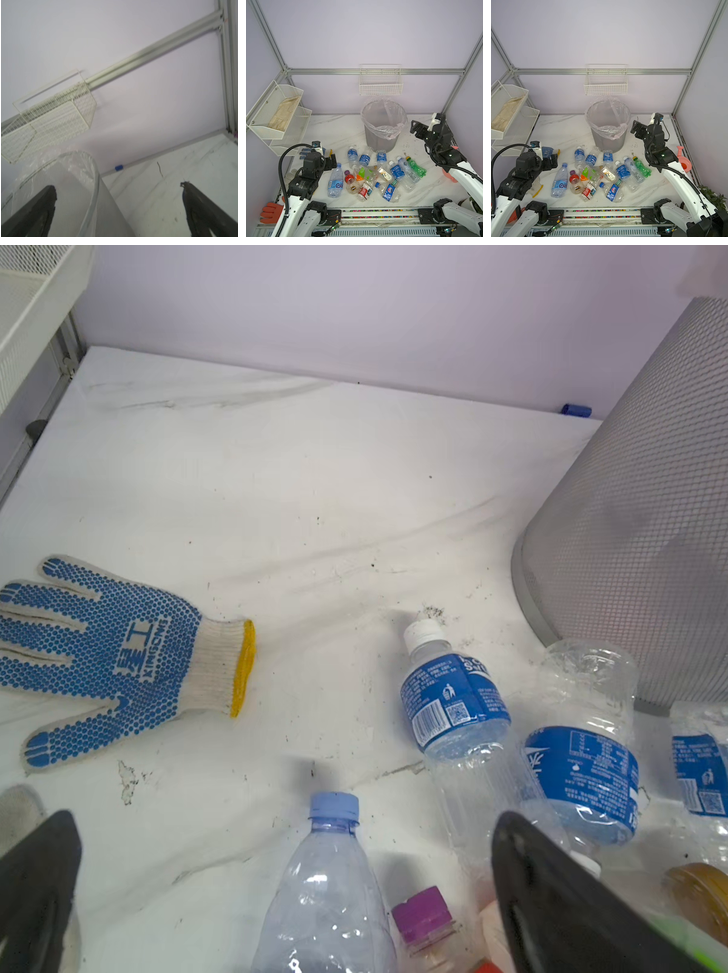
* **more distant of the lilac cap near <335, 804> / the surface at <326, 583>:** The surface at <326, 583>
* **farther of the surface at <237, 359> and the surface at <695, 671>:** The surface at <237, 359>
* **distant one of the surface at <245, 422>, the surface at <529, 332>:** The surface at <529, 332>
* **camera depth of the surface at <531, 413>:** 57.5cm
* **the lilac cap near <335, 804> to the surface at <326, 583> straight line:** 18.3cm
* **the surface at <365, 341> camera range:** 52.0cm
